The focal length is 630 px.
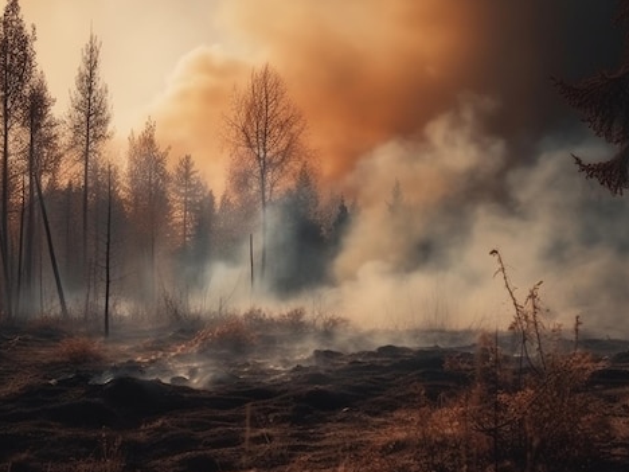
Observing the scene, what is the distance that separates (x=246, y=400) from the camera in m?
10.2

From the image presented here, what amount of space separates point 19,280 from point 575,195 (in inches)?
1033

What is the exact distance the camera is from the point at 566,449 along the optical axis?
5.23 metres

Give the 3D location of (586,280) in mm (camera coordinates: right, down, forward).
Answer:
(11576, 1888, 26114)

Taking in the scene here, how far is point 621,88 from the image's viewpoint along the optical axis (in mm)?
8483

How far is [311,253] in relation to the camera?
1794 inches

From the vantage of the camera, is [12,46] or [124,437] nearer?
[124,437]

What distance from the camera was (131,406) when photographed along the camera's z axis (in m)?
9.55

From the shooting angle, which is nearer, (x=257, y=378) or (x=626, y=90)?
(x=626, y=90)

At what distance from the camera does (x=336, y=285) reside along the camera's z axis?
119 ft

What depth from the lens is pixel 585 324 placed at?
2161 centimetres

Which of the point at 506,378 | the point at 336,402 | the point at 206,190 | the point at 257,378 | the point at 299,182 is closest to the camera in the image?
the point at 506,378

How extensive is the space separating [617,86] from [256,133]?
23380mm

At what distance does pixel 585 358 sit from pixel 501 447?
1.20 m

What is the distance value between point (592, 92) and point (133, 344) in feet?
52.1

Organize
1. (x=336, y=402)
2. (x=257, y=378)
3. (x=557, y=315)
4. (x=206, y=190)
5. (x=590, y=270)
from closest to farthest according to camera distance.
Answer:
(x=336, y=402)
(x=257, y=378)
(x=557, y=315)
(x=590, y=270)
(x=206, y=190)

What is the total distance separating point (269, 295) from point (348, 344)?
12.5m

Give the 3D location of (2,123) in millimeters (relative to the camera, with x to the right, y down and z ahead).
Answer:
(-13704, -4960, 28126)

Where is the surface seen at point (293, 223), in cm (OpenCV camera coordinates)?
(-154, -90, 4684)

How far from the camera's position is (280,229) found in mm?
45565

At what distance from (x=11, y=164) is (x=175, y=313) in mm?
13190

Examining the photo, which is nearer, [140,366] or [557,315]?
[140,366]

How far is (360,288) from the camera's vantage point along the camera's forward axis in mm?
29249
